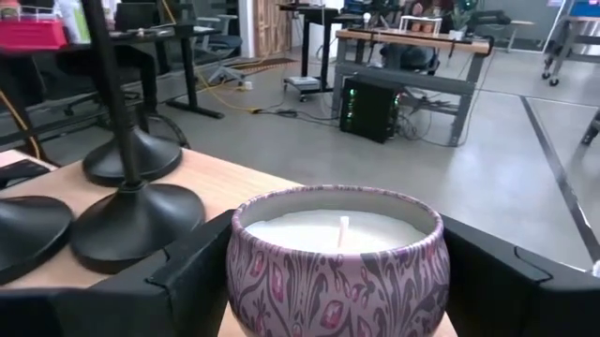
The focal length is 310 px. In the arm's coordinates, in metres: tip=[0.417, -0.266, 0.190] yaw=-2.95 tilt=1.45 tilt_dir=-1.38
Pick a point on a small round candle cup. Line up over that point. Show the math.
Small round candle cup: at (309, 294)
Where the gripper would land: (335, 220)
Gap right in the image ≈ -0.009 m
Gap up in the image ≈ -0.043 m
Image right, in the arm's axes = (cos(yaw), sin(yaw)) = (cos(-2.95), sin(-2.95)) = (-0.982, -0.190)
Image up, in the arm's axes = (-sin(yaw), cos(yaw)) = (0.190, -0.982)
Move = gap right × image right + gap up × image up = -0.009 × (-0.982, -0.190) + (-0.043) × (0.190, -0.982) = (0.001, 0.044) m
Target = tip + move = (0.417, -0.266) + (0.001, 0.044) = (0.418, -0.222) m
Distance to move = √(0.001² + 0.044²) = 0.044 m
Lined up to begin with (within 0.02 m)? 0.044 ≥ 0.02, so no
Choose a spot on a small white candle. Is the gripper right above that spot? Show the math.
Small white candle: at (305, 230)
Where the gripper would land: (335, 220)
Gap right in the image ≈ -0.010 m
Gap up in the image ≈ -0.010 m
Image right, in the arm's axes = (cos(yaw), sin(yaw)) = (cos(-2.95), sin(-2.95)) = (-0.982, -0.190)
Image up, in the arm's axes = (-sin(yaw), cos(yaw)) = (0.190, -0.982)
Move = gap right × image right + gap up × image up = -0.010 × (-0.982, -0.190) + (-0.010) × (0.190, -0.982) = (0.008, 0.012) m
Target = tip + move = (0.417, -0.266) + (0.008, 0.012) = (0.425, -0.254) m
Distance to move = √(0.008² + 0.012²) = 0.014 m
Lined up (within 0.02 m)? 0.014 < 0.02, so yes
